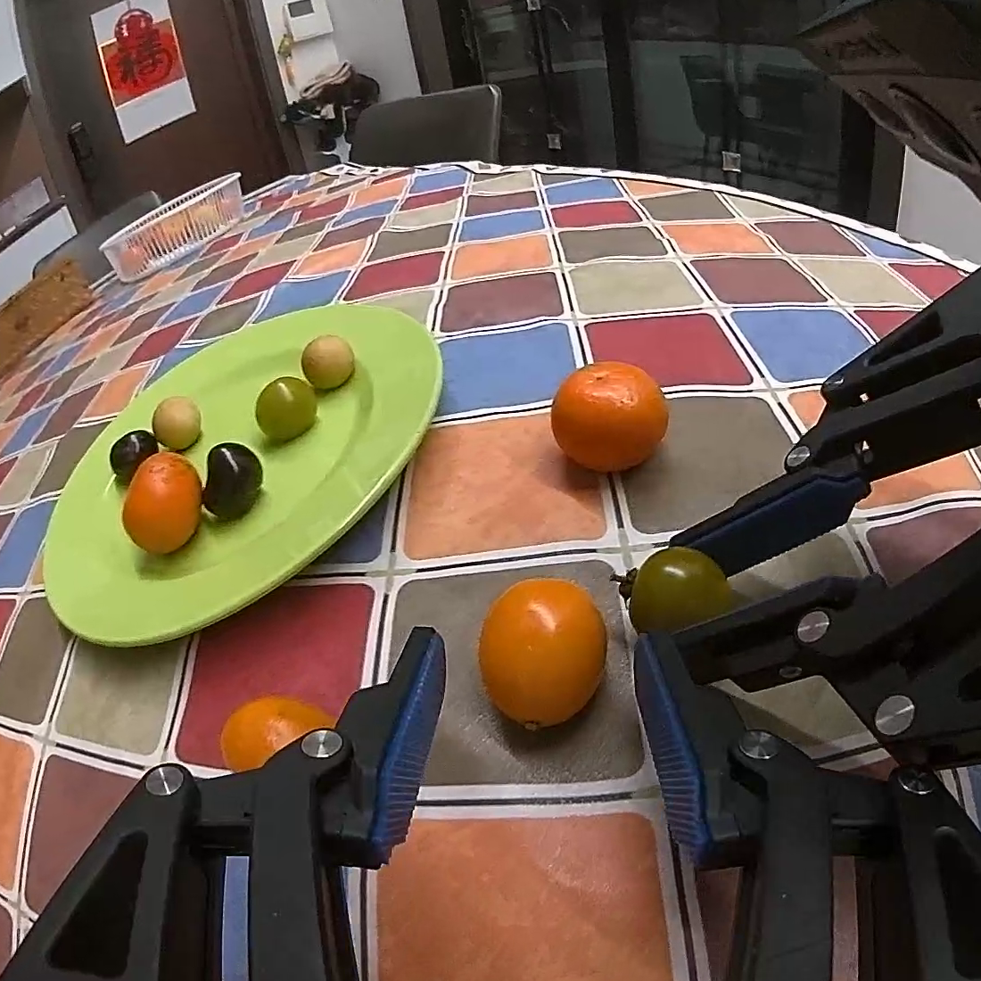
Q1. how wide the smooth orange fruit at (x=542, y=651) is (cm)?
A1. 3.1 cm.

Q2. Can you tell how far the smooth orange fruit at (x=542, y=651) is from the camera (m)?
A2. 0.122 m.

